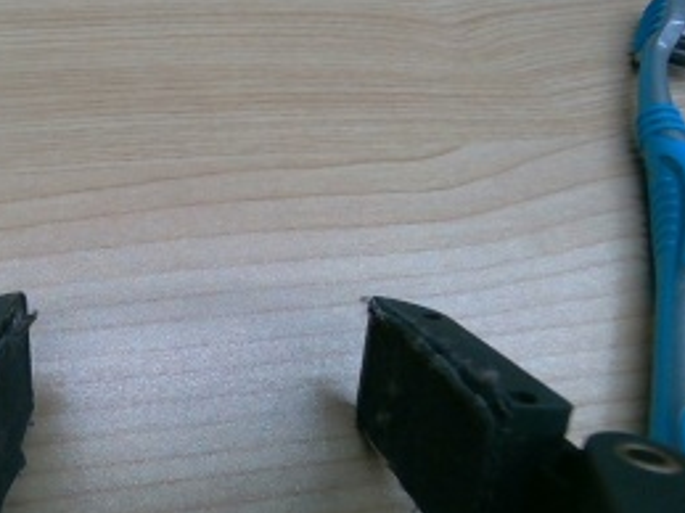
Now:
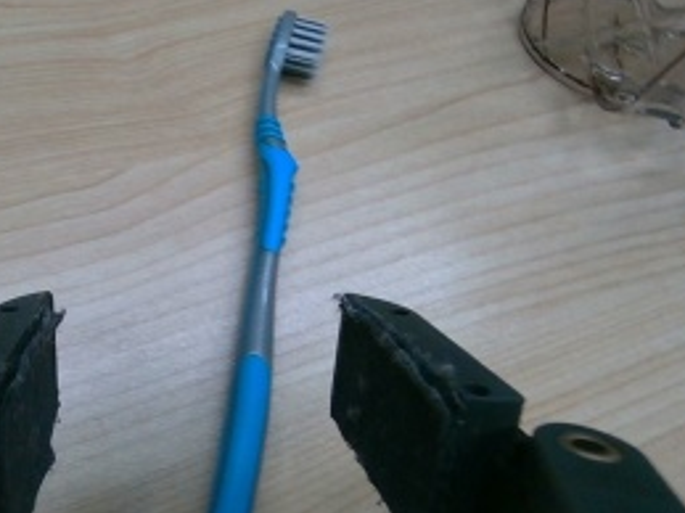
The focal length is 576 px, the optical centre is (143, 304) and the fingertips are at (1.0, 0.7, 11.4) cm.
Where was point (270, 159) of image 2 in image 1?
[679, 156]
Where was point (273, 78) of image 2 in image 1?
[661, 60]
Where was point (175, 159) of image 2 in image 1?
[522, 144]
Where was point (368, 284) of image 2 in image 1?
out of view
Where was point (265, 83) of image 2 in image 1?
[649, 65]
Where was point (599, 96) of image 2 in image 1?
out of view
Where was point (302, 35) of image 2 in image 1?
out of view
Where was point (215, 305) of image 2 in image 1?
[595, 330]
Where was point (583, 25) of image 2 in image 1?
out of view
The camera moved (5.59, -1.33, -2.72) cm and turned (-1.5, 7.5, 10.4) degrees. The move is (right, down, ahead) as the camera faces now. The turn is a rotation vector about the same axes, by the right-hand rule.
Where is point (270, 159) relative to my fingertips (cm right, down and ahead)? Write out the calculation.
Match in image 1: (679, 156)
Lens distortion: small
With the camera's turn undone = (679, 156) rotated by (1.5, -7.5, -10.4) degrees = (525, 76)
Shift in x = 525 - 270 = 255 px
Pixels from centre = 525 - 143 = 382 px
Depth = (focal length × move right - pixels from centre × move ahead) / shift = (576 × 5.59 - 382 × (-2.72)) / 255 = (3219.84 - (-1039.04)) / 255 = 4258.88 / 255 = 16.7 cm
Right of the camera = (x - centre x) × depth / focal length = (270 - 143) × 16.7 / 576 = 3.7 cm
Down from the camera = (y - centre y) × depth / focal length = (159 - 304) × 16.7 / 576 = -4.2 cm
Offset = (right, down, depth) - fingertips = (3.7, -4.2, 16.7) - (1.0, 0.7, 11.4) = (2.7, -4.9, 5.3) cm
Between the fingers? no
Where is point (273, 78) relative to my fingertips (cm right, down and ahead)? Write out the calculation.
Match in image 1: (661, 60)
Lens distortion: small
With the camera's turn undone = (661, 60) rotated by (1.5, -7.5, -10.4) degrees = (497, -10)
Shift in x = 497 - 273 = 224 px
Pixels from centre = 497 - 143 = 354 px
Depth = (focal length × move right - pixels from centre × move ahead) / shift = (576 × 5.59 - 354 × (-2.72)) / 224 = (3219.84 - (-962.88)) / 224 = 4182.72 / 224 = 18.7 cm
Right of the camera = (x - centre x) × depth / focal length = (273 - 143) × 18.7 / 576 = 4.2 cm
Down from the camera = (y - centre y) × depth / focal length = (78 - 304) × 18.7 / 576 = -7.3 cm
Offset = (right, down, depth) - fingertips = (4.2, -7.3, 18.7) - (1.0, 0.7, 11.4) = (3.2, -8.0, 7.3) cm
Between the fingers? no
